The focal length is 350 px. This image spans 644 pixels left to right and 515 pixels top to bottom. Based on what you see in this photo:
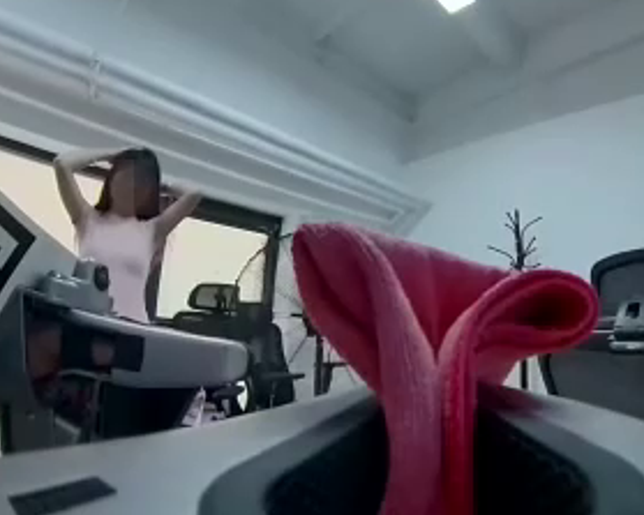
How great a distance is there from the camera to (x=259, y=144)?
2177 mm

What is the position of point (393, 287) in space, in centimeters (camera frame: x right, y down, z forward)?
(1.9, 0.8, 9.4)

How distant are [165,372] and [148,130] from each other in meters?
2.380

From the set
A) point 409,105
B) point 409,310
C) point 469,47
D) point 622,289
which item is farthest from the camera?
point 409,105

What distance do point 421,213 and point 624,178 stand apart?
1750mm

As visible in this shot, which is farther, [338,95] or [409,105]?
[409,105]

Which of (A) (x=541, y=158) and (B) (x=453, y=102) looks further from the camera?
(B) (x=453, y=102)

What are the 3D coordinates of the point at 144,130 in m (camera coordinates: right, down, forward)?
(-1.156, -0.755, 2.156)

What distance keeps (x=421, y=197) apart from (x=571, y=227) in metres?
1.366

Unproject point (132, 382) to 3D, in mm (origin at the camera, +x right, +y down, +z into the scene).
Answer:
(-105, 67, 191)

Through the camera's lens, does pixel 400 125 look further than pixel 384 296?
Yes

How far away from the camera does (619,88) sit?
5.388 feet

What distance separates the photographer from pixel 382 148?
3.215 metres

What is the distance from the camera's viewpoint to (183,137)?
90.10 inches

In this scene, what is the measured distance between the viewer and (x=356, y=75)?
9.888 feet

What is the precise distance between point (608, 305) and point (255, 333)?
1.920 metres

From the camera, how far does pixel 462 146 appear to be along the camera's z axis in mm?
2768

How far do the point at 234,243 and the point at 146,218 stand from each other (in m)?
1.423

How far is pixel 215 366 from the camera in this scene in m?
0.207

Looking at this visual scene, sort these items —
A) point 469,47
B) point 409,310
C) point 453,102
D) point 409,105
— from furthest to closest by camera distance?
point 409,105 → point 453,102 → point 469,47 → point 409,310

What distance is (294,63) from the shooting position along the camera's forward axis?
2695mm

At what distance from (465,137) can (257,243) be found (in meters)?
1.984

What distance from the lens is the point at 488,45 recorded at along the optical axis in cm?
229.3
